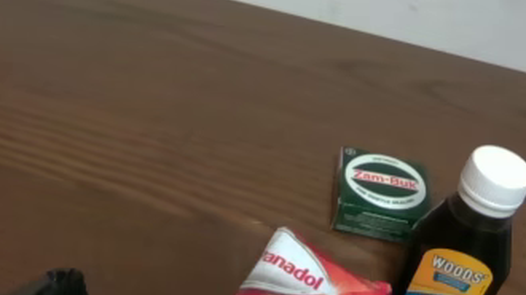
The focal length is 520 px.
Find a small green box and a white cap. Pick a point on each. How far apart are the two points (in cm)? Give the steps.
Small green box: pixel (384, 201), depth ≈ 33.3 cm
White cap: pixel (494, 188), depth ≈ 23.0 cm
Gap in the image plane ≈ 4.4 cm
Depth gap = 33.3 − 23.0 = 10.3 cm
Total distance = √(gap in the image plane² + depth gap²) = √(4.4² + 10.3²) = 11.2 cm
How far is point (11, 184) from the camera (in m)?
0.320
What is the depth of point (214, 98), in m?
0.443
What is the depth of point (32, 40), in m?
0.464
